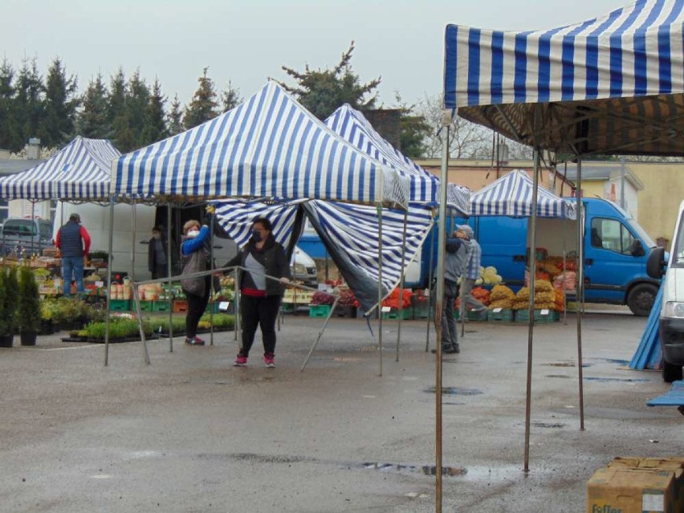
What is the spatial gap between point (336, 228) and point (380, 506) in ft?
38.9

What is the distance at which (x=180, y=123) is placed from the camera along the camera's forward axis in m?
75.6

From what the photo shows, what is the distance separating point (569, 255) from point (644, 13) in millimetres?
24113

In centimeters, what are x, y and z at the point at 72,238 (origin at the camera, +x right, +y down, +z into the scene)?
(-616, -42, 2675)

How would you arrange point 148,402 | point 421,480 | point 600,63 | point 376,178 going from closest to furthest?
point 600,63 → point 421,480 → point 148,402 → point 376,178

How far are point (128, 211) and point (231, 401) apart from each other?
2257 centimetres

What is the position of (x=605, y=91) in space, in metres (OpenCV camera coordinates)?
(1.48, -0.92, 6.58)

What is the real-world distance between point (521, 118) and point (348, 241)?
9.51 meters

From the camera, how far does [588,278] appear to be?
2942cm

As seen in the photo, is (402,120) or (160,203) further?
(402,120)

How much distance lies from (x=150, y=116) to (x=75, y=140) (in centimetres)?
4474

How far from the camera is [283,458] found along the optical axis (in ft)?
29.5

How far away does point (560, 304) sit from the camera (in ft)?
91.2

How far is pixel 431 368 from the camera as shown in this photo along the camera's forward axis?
15938 mm

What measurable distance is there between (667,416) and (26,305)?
963cm

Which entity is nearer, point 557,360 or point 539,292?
point 557,360

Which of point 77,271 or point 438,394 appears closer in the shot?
point 438,394

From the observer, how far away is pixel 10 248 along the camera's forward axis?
39.6 meters

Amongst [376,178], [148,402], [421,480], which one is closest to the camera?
[421,480]

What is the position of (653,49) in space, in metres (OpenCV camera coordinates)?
(1.70, -1.13, 6.41)

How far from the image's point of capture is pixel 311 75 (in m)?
63.1

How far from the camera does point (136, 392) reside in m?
12.7

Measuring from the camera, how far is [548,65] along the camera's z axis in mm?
6715
